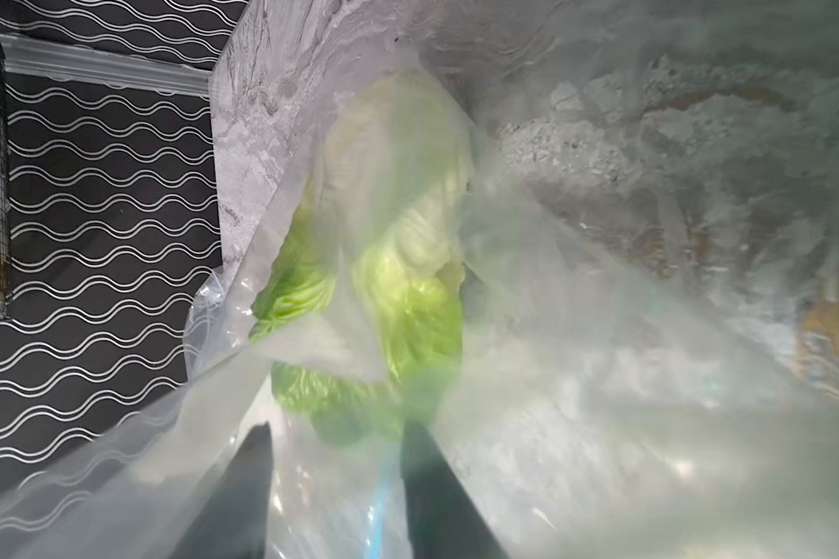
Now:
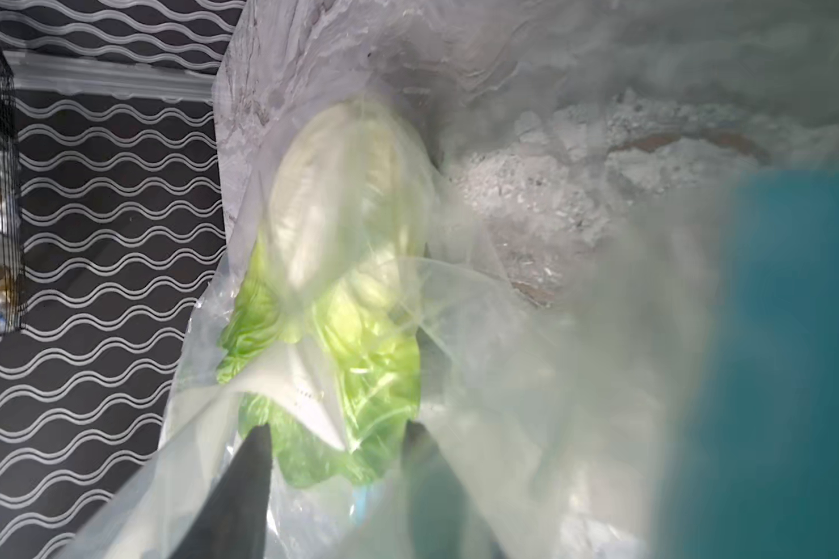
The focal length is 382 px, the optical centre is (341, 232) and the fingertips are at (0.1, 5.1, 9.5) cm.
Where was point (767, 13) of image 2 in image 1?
out of view
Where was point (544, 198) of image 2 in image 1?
[580, 159]
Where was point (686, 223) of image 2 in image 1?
[719, 168]
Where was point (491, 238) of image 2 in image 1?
[527, 200]
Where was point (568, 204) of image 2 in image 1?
[603, 162]
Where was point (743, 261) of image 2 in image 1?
[771, 196]
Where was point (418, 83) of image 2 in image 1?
[449, 63]
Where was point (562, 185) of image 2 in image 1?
[598, 146]
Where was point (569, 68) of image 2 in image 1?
[605, 41]
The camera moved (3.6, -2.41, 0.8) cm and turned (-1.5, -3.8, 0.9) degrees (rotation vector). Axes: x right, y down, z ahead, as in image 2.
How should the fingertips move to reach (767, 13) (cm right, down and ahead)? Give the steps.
In image 1: out of view, so can't triangulate
Depth by eye ≈ 10.0 cm
Right of the camera ≈ 11.2 cm
Down from the camera ≈ -5.4 cm
From the fingertips = (right, down, depth) − fingertips = (11.2, -5.4, 10.0) − (0.1, 5.1, 9.5) = (11.1, -10.5, 0.5) cm
Between the fingers? no
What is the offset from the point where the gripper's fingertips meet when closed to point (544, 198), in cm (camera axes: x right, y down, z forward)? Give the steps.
In image 1: (580, 159)
Lens distortion: small
Corrected for the turn = (580, 159) rotated by (1.5, 3.8, -0.9) degrees = (617, 141)
Shift in x = 617 − 544 = 73 px
Pixels from centre = 617 − 341 = 276 px
Depth = (focal length × move right − pixels from centre × move ahead) / shift = (382 × 3.6 − 276 × 0.8) / 73 = (1375.2 − 220.8) / 73 = 1154.4 / 73 = 15.8 cm
Right of the camera = (x − centre x) × depth / focal length = (544 − 341) × 15.8 / 382 = 8.4 cm
Down from the camera = (y − centre y) × depth / focal length = (198 − 232) × 15.8 / 382 = -1.4 cm
From the fingertips = (right, down, depth) − fingertips = (8.4, -1.4, 15.8) − (0.1, 5.1, 9.5) = (8.3, -6.5, 6.3) cm
Between the fingers? no
